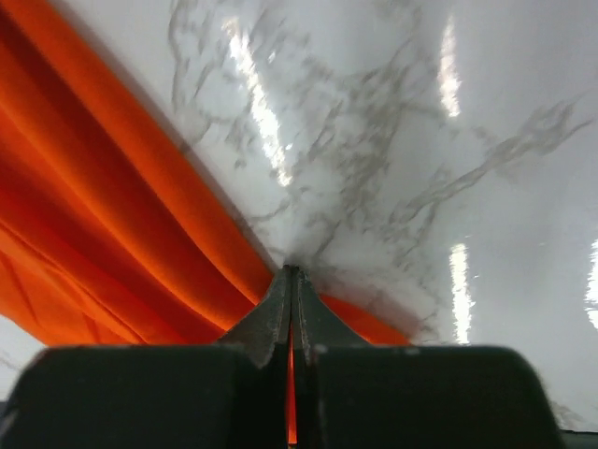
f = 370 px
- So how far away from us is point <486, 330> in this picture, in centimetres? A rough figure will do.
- 15 cm
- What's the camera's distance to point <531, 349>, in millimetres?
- 150 mm
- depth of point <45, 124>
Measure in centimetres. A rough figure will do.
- 12 cm
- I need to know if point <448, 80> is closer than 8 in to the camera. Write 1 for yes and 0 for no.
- 1
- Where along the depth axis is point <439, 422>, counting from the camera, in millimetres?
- 29 mm
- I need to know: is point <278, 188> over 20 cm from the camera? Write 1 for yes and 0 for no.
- 0
